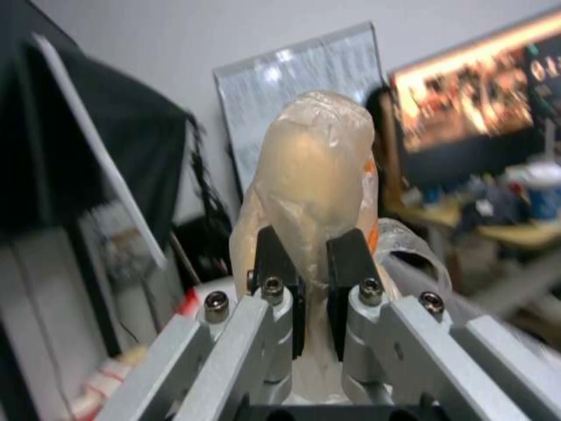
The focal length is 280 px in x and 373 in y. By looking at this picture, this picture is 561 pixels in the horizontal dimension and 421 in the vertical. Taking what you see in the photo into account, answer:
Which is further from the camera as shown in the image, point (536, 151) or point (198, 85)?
point (198, 85)

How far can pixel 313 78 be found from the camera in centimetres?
248.5

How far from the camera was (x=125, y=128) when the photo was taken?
1.06 metres

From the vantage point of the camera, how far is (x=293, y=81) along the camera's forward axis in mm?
2443

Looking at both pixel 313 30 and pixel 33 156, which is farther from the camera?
pixel 313 30

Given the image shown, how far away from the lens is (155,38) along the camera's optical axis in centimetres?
236.8

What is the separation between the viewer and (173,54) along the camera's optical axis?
240.1 cm

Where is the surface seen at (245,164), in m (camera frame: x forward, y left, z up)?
(2.408, 0.304, 0.309)

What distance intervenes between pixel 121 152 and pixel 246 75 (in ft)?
4.95

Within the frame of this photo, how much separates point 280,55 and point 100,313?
1.95m

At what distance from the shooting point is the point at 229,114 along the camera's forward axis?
2349mm

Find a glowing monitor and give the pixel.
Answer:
(468, 111)

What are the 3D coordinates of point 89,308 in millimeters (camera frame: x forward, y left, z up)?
(1132, 771, -286)

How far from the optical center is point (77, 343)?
101.9 centimetres

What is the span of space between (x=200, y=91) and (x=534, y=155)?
2264mm

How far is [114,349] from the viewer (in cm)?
123.1

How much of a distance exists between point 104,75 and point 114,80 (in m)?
0.03

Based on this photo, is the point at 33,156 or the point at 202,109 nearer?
the point at 33,156

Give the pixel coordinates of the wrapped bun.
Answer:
(310,186)
